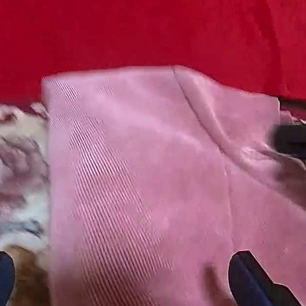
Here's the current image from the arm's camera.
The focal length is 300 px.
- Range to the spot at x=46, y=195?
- About 28cm
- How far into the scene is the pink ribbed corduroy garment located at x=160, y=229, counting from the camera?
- About 14cm
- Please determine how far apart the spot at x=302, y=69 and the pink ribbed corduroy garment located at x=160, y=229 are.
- About 60cm
